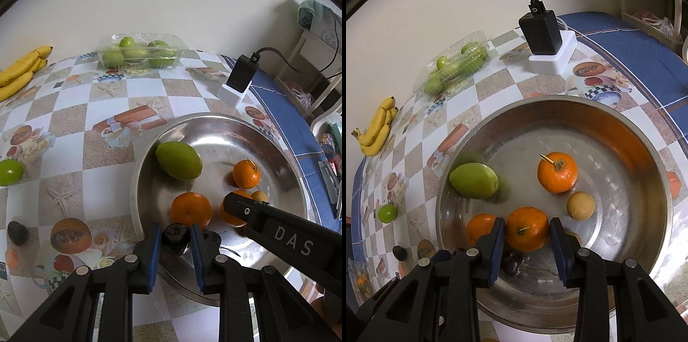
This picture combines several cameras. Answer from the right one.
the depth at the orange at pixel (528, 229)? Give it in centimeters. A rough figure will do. ~12 cm.
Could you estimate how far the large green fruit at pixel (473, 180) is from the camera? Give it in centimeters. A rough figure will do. ~15 cm.
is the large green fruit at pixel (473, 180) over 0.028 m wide Yes.
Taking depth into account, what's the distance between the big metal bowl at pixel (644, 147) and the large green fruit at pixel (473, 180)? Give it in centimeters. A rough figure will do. ~16 cm.
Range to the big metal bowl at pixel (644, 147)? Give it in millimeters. ~111 mm.
